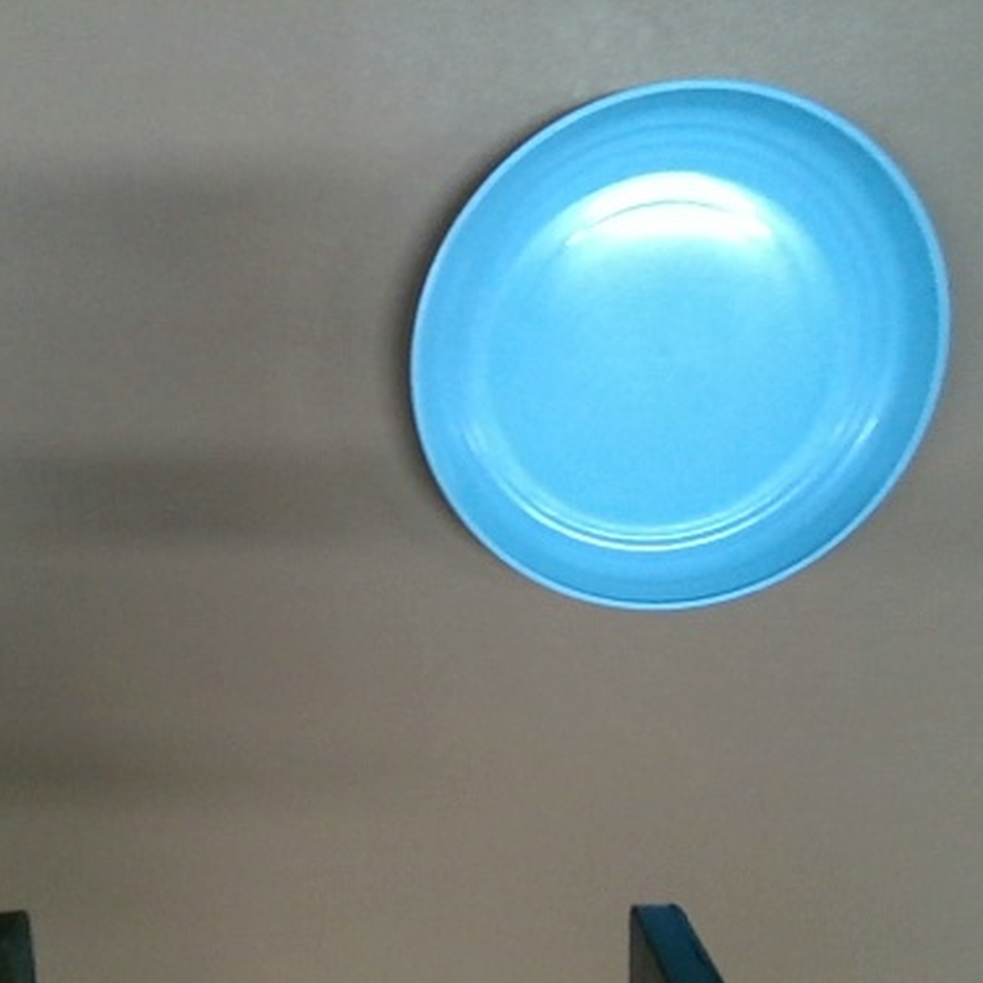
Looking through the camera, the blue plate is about 0.390 metres away.
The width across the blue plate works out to 0.195 metres.
